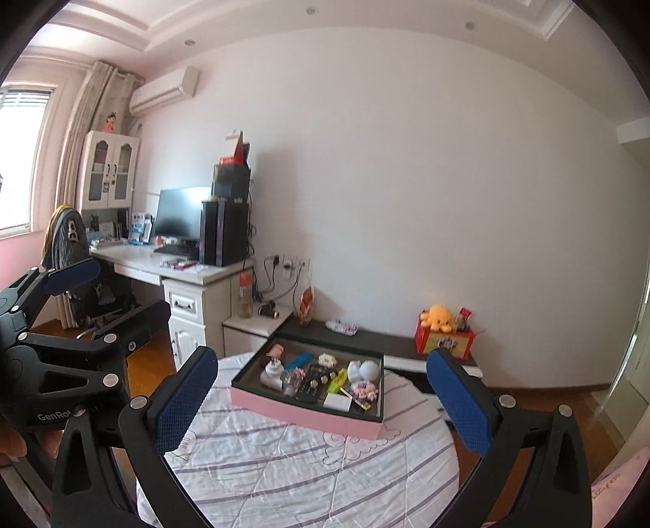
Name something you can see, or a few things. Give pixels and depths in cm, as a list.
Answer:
- pink-sided tray [301,414]: 38.8 cm
- yellow plush [438,318]: 123.4 cm
- white desk [170,268]: 117.8 cm
- black remote [311,383]: 48.0 cm
- white box [337,402]: 43.5 cm
- striped white cloth [309,471]: 29.8 cm

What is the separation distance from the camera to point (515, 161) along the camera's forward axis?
110.6 cm

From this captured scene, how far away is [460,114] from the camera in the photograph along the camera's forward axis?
1135mm

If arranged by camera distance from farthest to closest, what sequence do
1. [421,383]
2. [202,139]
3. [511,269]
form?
[202,139]
[511,269]
[421,383]

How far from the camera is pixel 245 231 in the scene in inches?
58.90

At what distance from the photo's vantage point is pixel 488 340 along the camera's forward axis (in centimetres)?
137.4

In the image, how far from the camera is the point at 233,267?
54.26 inches

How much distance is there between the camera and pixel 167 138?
1.621 metres

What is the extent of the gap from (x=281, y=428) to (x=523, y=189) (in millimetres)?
1768

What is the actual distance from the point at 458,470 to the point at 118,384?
479mm

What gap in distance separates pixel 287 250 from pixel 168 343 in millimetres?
1202

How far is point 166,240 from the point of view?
173.5cm

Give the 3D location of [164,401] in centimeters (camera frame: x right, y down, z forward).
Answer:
(-5.2, 4.2, 6.5)

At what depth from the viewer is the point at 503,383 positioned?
1.397 metres

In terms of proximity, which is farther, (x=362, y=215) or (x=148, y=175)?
(x=148, y=175)

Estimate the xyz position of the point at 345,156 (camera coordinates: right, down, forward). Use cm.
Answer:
(15.4, -72.0, 136.3)

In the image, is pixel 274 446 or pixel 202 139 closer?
pixel 274 446

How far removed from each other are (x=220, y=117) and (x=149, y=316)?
195.0cm
